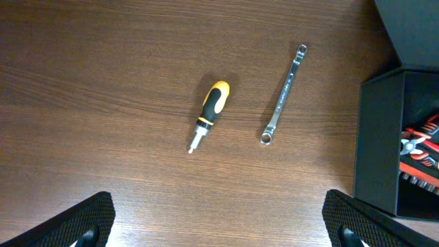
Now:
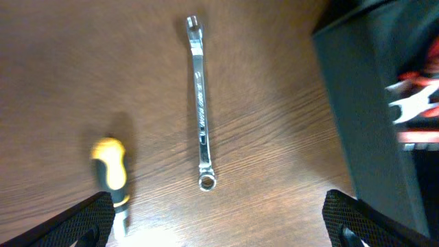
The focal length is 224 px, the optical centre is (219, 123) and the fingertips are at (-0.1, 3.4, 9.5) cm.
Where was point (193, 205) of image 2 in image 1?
[247, 151]
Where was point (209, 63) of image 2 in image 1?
[298, 72]
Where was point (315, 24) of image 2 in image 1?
[365, 79]
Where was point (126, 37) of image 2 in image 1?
[260, 37]
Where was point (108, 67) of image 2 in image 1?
[241, 47]
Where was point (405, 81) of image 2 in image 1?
[407, 131]
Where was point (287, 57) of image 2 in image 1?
[342, 89]
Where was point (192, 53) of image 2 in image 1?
[292, 62]
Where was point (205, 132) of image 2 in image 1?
[281, 107]
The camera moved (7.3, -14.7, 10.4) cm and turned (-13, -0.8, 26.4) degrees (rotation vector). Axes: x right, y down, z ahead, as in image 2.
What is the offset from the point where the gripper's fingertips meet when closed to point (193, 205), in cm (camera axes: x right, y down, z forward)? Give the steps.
In image 1: (247, 151)
Lens distortion: small
With the camera's turn undone = (247, 151) rotated by (13, 0.8, -26.4) degrees = (248, 86)
Shift in y = 86 − 205 = -119 px
Pixels from centre = 86 − 123 = -37 px
Depth = (focal length × move down − pixels from centre × move ahead) ÷ shift = (224 × (-14.7) − (-37) × 10.4) ÷ (-119) = (-3292.8 − (-384.8)) ÷ (-119) = -2908 ÷ (-119) = 24.4 cm
Right of the camera = (x − centre x) × depth ÷ focal length = (193 − 219) × 24.4 ÷ 224 = -2.8 cm
Down from the camera = (y − centre y) × depth ÷ focal length = (205 − 123) × 24.4 ÷ 224 = 8.9 cm
From the fingertips = (right, down, depth) − fingertips = (-2.8, 8.9, 24.4) − (-0.1, 3.4, 9.5) = (-2.7, 5.5, 14.9) cm
If I closed now, would that point be between the fingertips? no
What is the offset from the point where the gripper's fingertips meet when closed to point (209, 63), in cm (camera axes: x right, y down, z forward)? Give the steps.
In image 1: (298, 72)
Lens distortion: small
With the camera's turn undone = (298, 72) rotated by (13, 0.8, -26.4) degrees = (263, -19)
Shift in y = -19 − 63 = -82 px
Pixels from centre = -19 − 123 = -142 px
Depth = (focal length × move down − pixels from centre × move ahead) ÷ shift = (224 × (-14.7) − (-142) × 10.4) ÷ (-82) = (-3292.8 − (-1476.8)) ÷ (-82) = -1816 ÷ (-82) = 22.1 cm
Right of the camera = (x − centre x) × depth ÷ focal length = (209 − 219) × 22.1 ÷ 224 = -1.0 cm
Down from the camera = (y − centre y) × depth ÷ focal length = (63 − 123) × 22.1 ÷ 224 = -5.9 cm
From the fingertips = (right, down, depth) − fingertips = (-1.0, -5.9, 22.1) − (-0.1, 3.4, 9.5) = (-0.9, -9.3, 12.6) cm
If I closed now, would that point be between the fingertips? no
